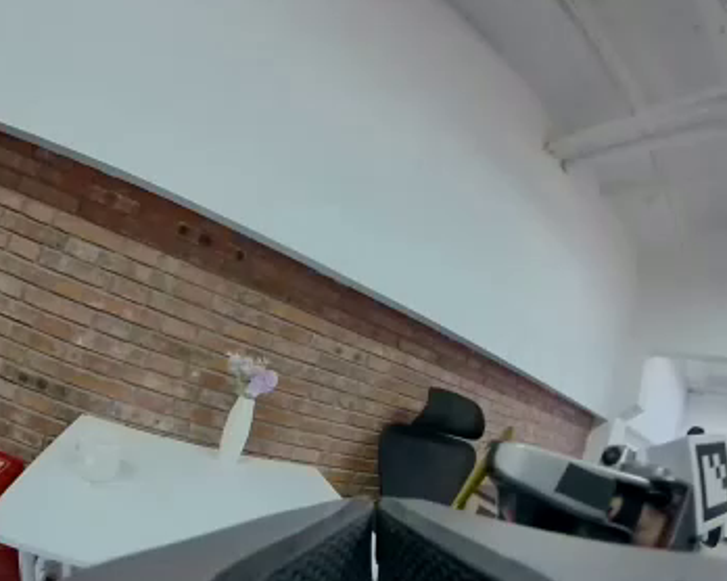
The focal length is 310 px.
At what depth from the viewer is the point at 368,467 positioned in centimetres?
119.4

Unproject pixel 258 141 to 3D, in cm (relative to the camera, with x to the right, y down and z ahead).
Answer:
(-32.6, -47.3, 94.5)

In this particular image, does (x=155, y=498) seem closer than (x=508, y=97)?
Yes

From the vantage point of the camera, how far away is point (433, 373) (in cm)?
139.6

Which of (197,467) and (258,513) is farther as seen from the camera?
(197,467)

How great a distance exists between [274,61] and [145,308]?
0.92 meters

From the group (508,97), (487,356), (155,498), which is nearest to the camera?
(155,498)

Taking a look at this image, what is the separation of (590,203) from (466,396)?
1.83 m

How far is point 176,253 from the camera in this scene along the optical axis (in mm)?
935

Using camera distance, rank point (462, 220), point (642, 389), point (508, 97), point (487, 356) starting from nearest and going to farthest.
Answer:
point (462, 220), point (487, 356), point (508, 97), point (642, 389)

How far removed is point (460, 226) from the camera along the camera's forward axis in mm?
1350

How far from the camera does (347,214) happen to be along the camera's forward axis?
1081mm

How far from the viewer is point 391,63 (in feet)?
4.08

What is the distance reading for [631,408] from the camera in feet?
7.01

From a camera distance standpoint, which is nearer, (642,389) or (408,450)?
(408,450)

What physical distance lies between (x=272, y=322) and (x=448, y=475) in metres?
0.97

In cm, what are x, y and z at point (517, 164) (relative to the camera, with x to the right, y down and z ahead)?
(83.5, -72.1, 162.4)

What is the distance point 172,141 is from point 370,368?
104.1 cm

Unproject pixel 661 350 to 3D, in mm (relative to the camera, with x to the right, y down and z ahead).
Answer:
(2686, 435, 2161)

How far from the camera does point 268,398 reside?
1.03 m

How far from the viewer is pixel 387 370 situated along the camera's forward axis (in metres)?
1.27

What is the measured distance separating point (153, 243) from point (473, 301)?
1.24 meters

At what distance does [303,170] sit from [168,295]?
0.58 meters
